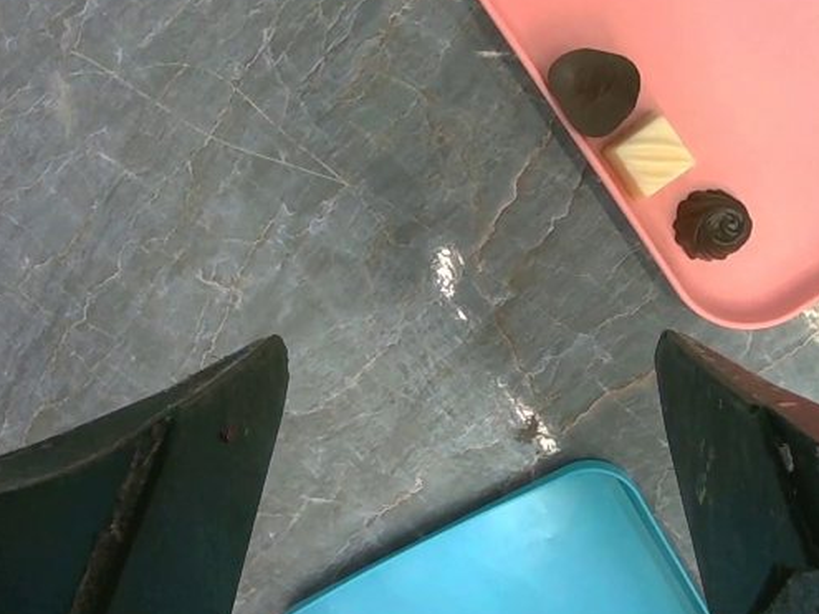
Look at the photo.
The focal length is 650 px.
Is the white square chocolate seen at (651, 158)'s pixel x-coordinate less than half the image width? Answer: no
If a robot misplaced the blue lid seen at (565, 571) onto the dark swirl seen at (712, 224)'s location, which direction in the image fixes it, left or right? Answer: left
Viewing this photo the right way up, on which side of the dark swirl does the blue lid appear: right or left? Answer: left
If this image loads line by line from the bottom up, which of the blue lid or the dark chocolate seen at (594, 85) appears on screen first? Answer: the blue lid
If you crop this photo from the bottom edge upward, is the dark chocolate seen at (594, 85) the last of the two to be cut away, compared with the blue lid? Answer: yes
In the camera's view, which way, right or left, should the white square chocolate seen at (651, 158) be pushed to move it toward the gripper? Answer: left
